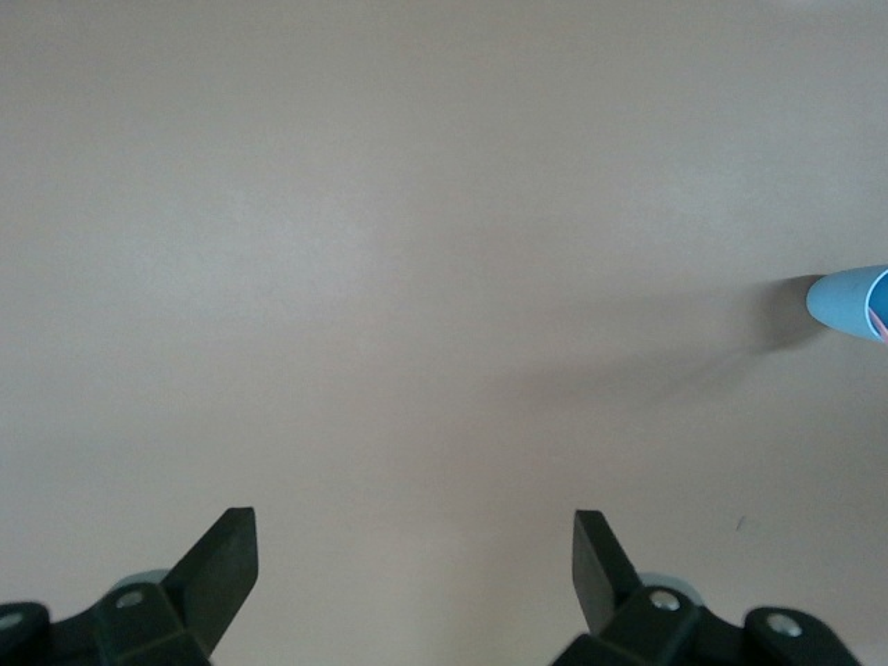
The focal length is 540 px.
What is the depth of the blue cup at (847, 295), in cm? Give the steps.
True size ≈ 6.3 cm
Edge pixels: (847, 271), (847, 332)
Size in pixels = 332 − 271 = 61 px
Distance from the camera = focal length × true size / size in pixels = 540 × 6.3 / 61 = 55.8 cm
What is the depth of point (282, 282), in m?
0.599
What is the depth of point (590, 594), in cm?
13.3
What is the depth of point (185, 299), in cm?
60.2
